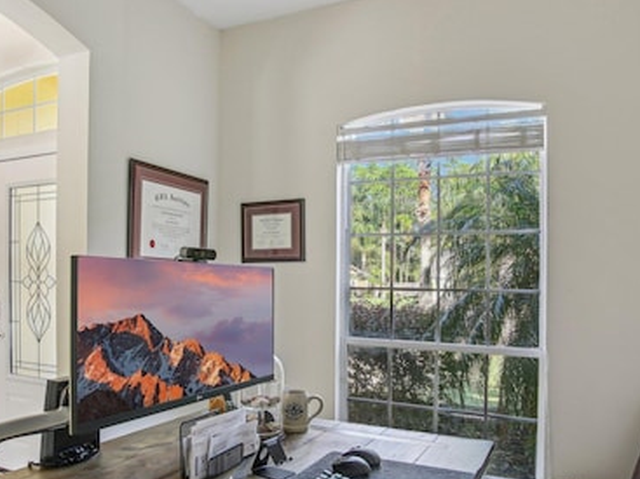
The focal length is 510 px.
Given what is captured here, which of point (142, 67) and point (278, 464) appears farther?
point (142, 67)

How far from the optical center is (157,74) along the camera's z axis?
2.88 metres

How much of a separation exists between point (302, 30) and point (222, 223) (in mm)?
1276

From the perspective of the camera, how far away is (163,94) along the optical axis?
2896mm

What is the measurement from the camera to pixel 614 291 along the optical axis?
2.48 m

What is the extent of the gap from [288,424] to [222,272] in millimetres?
657

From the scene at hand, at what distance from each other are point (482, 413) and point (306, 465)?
5.19ft

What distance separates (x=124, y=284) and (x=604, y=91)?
2.40m

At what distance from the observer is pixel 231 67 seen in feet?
11.2

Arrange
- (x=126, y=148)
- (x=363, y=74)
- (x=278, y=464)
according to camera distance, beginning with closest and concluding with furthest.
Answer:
(x=278, y=464), (x=126, y=148), (x=363, y=74)

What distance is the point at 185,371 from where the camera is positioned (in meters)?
1.38

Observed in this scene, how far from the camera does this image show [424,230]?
2914 mm

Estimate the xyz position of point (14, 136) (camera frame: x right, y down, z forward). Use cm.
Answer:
(-190, -63, 311)

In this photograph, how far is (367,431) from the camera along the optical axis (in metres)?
1.87

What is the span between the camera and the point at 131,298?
1.22 metres

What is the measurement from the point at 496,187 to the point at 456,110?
0.47 m

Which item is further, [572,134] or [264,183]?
[264,183]

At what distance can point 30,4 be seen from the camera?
2.09 m

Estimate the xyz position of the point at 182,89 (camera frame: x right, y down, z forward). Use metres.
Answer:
(-0.83, -0.88, 3.06)

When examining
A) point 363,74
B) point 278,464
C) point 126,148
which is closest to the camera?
point 278,464

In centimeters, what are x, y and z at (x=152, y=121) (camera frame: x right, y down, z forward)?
(-92, -64, 279)

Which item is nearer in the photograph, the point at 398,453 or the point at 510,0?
the point at 398,453

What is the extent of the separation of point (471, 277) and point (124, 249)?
1822 mm
